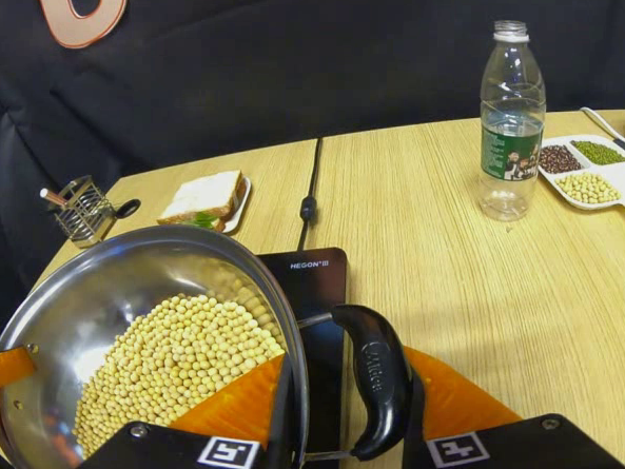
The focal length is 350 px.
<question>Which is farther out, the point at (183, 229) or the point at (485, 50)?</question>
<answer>point at (485, 50)</answer>
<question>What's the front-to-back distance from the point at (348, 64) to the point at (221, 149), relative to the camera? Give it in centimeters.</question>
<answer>16.4</answer>
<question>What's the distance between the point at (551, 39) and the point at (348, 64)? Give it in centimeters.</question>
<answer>39.8</answer>
